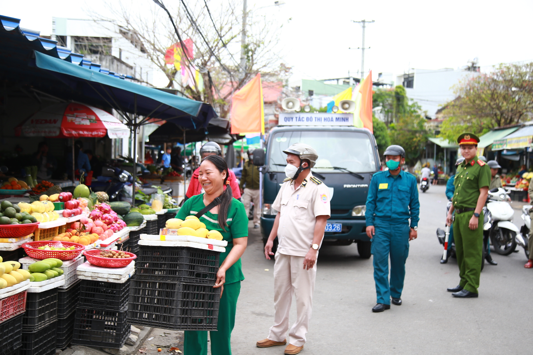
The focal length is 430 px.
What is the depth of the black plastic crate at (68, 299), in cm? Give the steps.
Edge pixels: (79, 279), (58, 318)
True span ≈ 39.5 cm
Span in pixels = sqrt((79 - 58)^2 + (318 - 279)^2) = 44 px
Depth = focal length * true span / span in pixels = 430 * 39.5 / 44 = 386.0 cm
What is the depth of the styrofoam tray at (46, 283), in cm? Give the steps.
Edge pixels: (27, 289), (65, 281)
True span ≈ 30.5 cm
Span in pixels = sqrt((65 - 27)^2 + (289 - 281)^2) = 39 px
Depth = focal length * true span / span in pixels = 430 * 30.5 / 39 = 336.3 cm
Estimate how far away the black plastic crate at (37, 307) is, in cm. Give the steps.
Edge pixels: (35, 292), (35, 330)
True span ≈ 30.2 cm
Span in pixels = 330 - 292 = 38 px
Depth = focal length * true span / span in pixels = 430 * 30.2 / 38 = 341.7 cm
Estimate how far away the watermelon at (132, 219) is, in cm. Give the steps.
Edge pixels: (123, 219), (144, 219)
True span ≈ 31.5 cm
Span in pixels = 144 - 123 = 21 px
Depth = focal length * true span / span in pixels = 430 * 31.5 / 21 = 645.0 cm
